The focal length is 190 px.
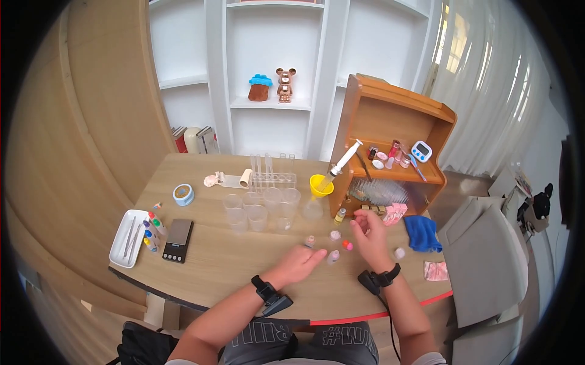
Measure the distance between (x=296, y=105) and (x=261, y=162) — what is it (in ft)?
3.134

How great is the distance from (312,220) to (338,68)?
1.030 m

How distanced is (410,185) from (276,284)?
55.2 centimetres

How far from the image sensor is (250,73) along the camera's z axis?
1.255 metres

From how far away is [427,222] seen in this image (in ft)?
1.715

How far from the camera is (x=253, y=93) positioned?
1270 mm

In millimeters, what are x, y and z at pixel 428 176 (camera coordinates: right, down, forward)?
(425, -15, 456)

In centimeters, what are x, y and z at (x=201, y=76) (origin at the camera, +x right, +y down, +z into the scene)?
(-62.5, -74.5, 106.8)

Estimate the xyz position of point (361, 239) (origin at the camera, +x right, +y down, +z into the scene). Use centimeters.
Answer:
(15.5, 12.6, 37.2)

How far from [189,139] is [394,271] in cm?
170.9

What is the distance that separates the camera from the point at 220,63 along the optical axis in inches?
39.90

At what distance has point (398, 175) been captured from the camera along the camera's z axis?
1.426 ft

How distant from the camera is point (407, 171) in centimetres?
45.8

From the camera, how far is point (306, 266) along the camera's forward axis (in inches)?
14.04

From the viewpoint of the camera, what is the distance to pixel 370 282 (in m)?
0.366

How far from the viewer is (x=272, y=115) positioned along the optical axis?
1.366m
